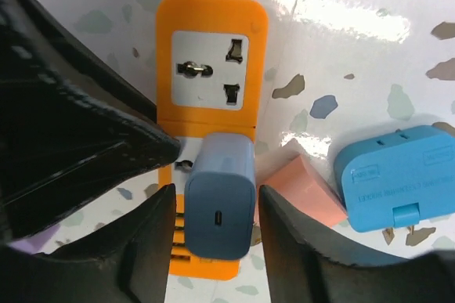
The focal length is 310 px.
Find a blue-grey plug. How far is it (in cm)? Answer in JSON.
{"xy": [221, 197], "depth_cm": 11.8}
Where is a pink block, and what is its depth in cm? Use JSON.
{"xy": [303, 189], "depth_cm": 16.6}
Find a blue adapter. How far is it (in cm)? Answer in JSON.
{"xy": [401, 174], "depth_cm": 16.8}
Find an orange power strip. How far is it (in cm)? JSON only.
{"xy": [211, 10], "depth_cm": 12.8}
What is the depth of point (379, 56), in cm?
15.9
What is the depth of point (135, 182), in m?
0.20
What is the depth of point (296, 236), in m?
0.08
